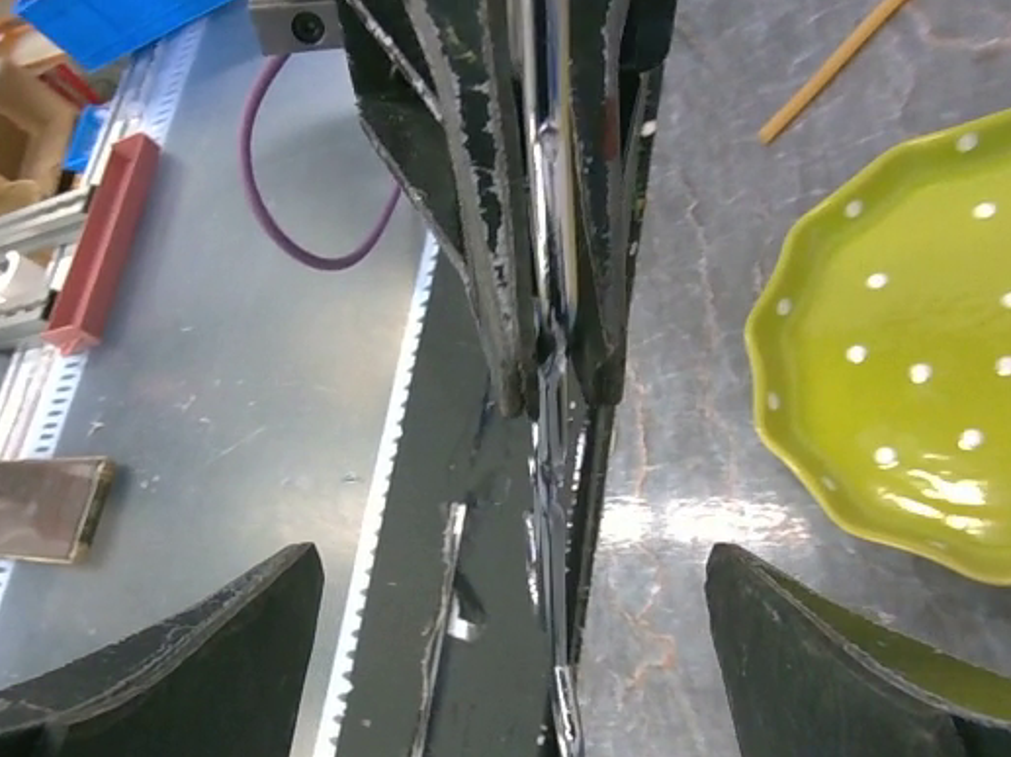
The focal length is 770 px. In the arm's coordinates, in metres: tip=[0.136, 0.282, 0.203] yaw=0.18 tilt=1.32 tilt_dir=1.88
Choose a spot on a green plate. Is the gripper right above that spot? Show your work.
Green plate: at (949, 325)
Spot straight below the gripper: (732, 691)
Error right in the image ≈ 0.107 m
Error up in the image ≈ 0.133 m
Image right, in the arm's axes = (cos(yaw), sin(yaw)) = (cos(0.18), sin(0.18)) = (0.984, 0.179)
Image up, in the arm's axes = (-sin(yaw), cos(yaw)) = (-0.179, 0.984)
Move = error right × image right + error up × image up = 0.107 × (0.984, 0.179) + 0.133 × (-0.179, 0.984) = (0.081, 0.150) m
Target = tip + move = (0.136, 0.282) + (0.081, 0.150) = (0.217, 0.432) m
Length of the move = √(0.081² + 0.150²) = 0.170 m
Lined up (within 0.02 m)? 0.170 ≥ 0.02, so no
